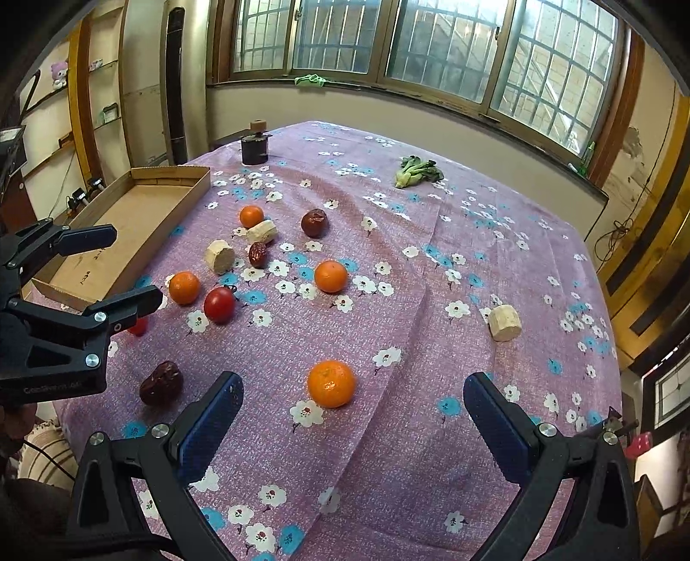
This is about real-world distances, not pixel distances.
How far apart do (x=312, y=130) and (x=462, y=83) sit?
3.492ft

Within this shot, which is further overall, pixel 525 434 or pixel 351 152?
pixel 351 152

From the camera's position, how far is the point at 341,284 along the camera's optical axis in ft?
0.863

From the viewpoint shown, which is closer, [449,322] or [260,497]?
[260,497]

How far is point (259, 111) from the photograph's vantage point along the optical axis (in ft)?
4.683

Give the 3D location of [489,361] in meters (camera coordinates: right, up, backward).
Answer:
(0.137, -0.064, -0.234)

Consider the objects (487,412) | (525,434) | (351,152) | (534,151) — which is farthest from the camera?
(534,151)

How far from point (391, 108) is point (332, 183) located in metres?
1.098

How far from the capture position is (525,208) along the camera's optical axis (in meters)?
0.530

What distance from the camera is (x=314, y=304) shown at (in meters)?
0.260

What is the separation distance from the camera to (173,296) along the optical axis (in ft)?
0.726

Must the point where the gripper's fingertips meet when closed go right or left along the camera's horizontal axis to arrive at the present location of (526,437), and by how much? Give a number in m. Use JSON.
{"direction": "right", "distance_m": 0.052}

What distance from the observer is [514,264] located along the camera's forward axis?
35.9cm

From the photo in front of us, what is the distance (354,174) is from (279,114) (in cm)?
142.6

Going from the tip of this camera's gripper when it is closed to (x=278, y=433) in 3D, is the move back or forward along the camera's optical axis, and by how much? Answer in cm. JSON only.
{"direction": "forward", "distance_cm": 4.6}

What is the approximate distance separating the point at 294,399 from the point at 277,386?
1.7 centimetres

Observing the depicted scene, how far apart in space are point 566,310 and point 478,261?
0.169 meters

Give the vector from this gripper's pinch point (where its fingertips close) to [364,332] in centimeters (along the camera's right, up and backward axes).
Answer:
(1.0, 0.4, -11.8)

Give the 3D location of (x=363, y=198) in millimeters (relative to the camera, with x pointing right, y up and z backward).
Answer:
(17, 147, -375)

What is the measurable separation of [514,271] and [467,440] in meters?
0.272

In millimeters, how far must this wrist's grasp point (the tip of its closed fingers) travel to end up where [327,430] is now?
85

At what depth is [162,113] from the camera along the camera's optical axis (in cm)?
121.4

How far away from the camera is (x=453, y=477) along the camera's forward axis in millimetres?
163

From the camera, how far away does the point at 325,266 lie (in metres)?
0.264

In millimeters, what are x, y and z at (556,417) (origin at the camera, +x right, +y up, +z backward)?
(216, -127, -197)

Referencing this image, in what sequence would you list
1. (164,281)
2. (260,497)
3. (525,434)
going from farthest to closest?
1. (164,281)
2. (260,497)
3. (525,434)

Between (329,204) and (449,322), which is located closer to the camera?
(449,322)
